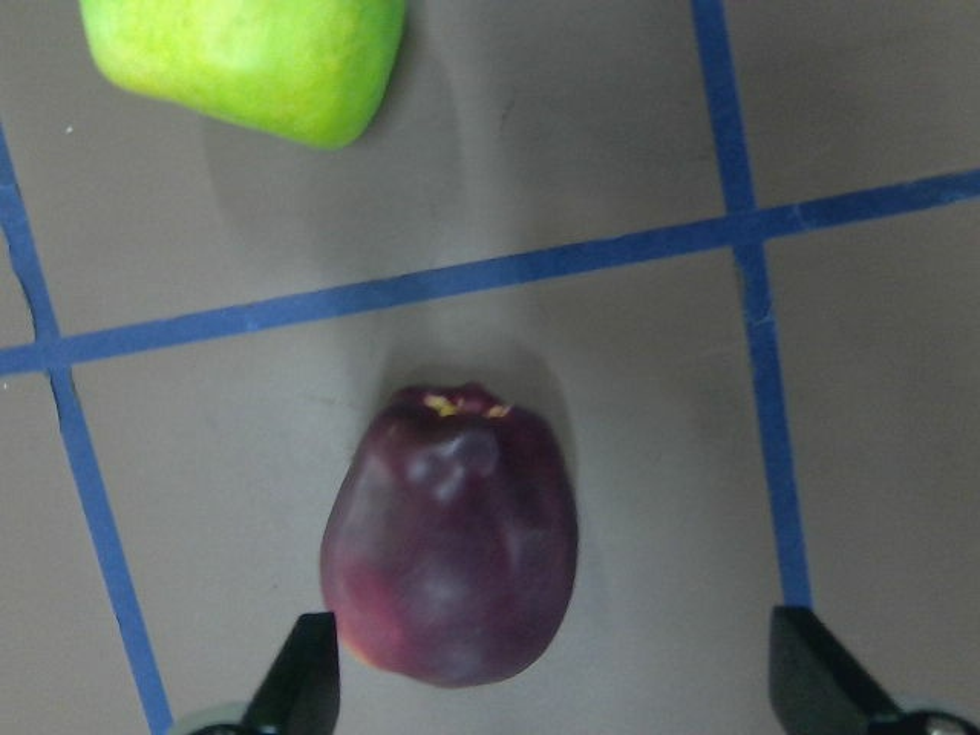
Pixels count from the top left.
Query: Say how far the tool tip is from the apple at pixel <297, 69>. Report lengths in cm.
Result: 14.6 cm.
